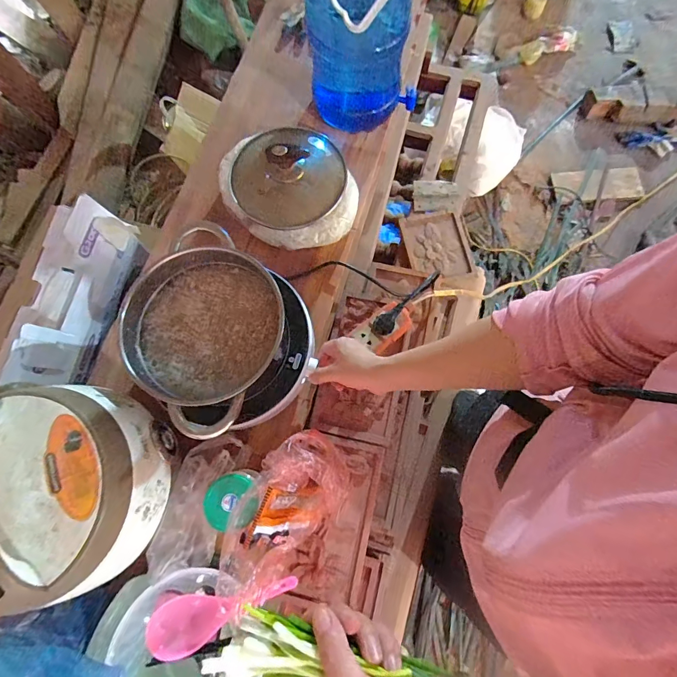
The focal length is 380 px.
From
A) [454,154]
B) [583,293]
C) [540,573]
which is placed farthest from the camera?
[454,154]

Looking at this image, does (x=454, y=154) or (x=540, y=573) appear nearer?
(x=540, y=573)

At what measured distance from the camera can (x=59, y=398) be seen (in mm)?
436

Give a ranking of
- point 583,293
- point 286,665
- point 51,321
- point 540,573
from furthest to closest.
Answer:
1. point 51,321
2. point 583,293
3. point 286,665
4. point 540,573

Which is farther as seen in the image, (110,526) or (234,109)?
(234,109)

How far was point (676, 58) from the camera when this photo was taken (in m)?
1.59

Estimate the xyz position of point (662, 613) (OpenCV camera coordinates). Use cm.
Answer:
(15.6, 13.2, 18.4)

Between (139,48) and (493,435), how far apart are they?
81.74 inches

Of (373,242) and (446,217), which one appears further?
(446,217)

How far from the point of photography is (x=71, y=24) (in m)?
1.69

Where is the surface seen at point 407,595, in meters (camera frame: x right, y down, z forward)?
(0.215, 0.795, 1.190)

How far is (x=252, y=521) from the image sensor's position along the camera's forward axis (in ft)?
1.62

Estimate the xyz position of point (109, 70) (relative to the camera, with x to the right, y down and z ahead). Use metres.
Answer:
(-0.960, -1.121, 1.606)

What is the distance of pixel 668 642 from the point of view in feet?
0.59

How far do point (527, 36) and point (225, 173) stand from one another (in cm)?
171.3

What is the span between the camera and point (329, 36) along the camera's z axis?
0.63 meters

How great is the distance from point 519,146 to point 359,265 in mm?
1218

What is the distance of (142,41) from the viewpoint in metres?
1.65

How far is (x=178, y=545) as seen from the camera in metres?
0.50

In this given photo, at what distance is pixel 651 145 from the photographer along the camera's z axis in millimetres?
1516

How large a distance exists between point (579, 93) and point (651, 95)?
0.847 ft

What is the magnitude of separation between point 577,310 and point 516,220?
1.37 meters

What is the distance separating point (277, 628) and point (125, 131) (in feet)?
5.61
